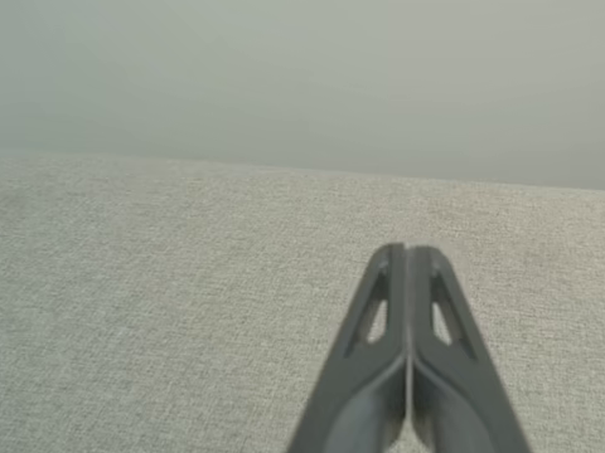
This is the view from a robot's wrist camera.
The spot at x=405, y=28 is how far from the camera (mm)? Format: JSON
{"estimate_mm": 603}
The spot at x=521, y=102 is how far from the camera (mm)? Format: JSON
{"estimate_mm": 610}
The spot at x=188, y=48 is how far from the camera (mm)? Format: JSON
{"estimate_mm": 693}
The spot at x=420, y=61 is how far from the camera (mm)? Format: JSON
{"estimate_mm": 617}
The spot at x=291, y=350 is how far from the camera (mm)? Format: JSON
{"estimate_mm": 299}
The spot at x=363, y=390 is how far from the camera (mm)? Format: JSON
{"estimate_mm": 77}
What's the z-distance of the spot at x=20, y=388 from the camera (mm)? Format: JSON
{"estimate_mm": 298}
